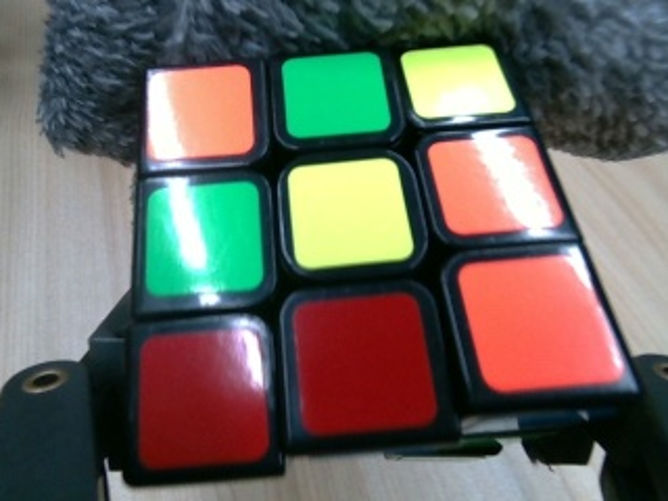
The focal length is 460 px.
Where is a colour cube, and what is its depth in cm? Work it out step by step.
Location: (372, 312)
Edges: (134, 277), (579, 239)
Span in pixels = √((579 − 134)² + (277 − 239)²) = 447 px
Physical span ≈ 6.7 cm
Distance = focal length × physical span / span in pixels = 460 × 6.7 / 447 = 6.9 cm
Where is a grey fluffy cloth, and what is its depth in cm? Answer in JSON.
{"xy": [625, 63], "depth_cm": 8.8}
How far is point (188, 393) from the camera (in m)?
0.06
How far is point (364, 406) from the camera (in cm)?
6.1
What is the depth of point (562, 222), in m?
0.07
